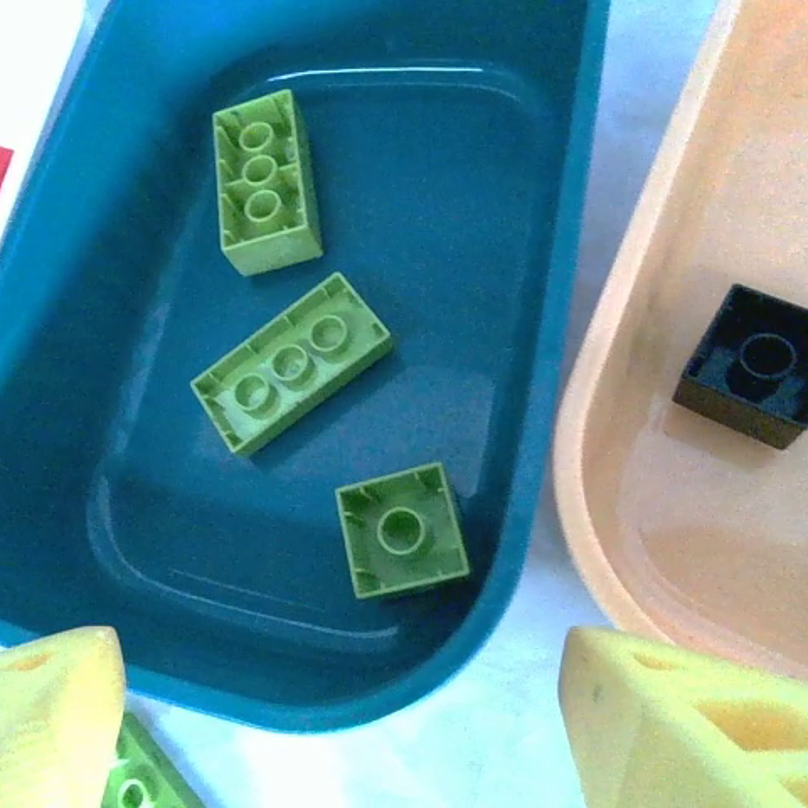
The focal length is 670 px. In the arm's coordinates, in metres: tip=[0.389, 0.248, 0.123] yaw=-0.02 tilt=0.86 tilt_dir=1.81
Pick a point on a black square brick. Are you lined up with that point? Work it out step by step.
Black square brick: pixel (766, 364)
Going straight down, the gripper lands at: (405, 664)
Offset right in the image: about 0.093 m
Offset up in the image: about 0.074 m
Image right, in the arm's axes = (cos(yaw), sin(yaw)) = (cos(-0.02), sin(-0.02)) = (1.000, -0.020)
Image up, in the arm's axes = (-sin(yaw), cos(yaw)) = (0.020, 1.000)
Move = offset right * image right + offset up * image up = 0.093 * (1.000, -0.020) + 0.074 * (0.020, 1.000) = (0.094, 0.072) m
New position = tip + move = (0.389, 0.248) + (0.094, 0.072) = (0.483, 0.320) m
Length of the move = sqrt(0.094^2 + 0.072^2) = 0.118 m
Lined up (within 0.02 m)? 0.118 >= 0.02, so no
